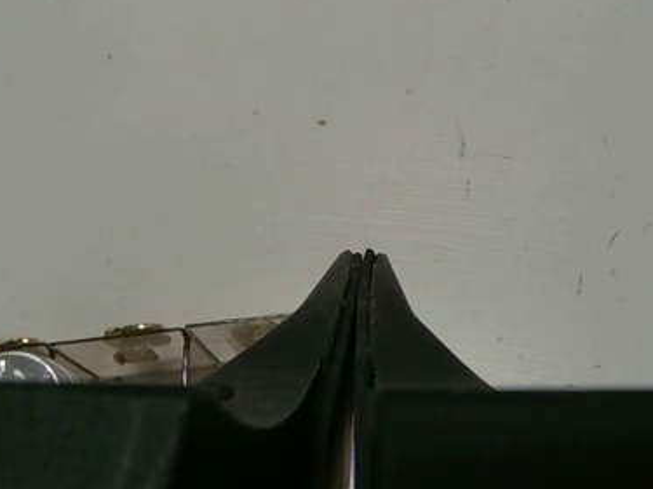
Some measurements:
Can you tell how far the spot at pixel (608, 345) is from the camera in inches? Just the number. 16.5
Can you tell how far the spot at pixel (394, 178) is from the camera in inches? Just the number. 19.7
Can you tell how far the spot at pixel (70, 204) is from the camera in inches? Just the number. 21.1
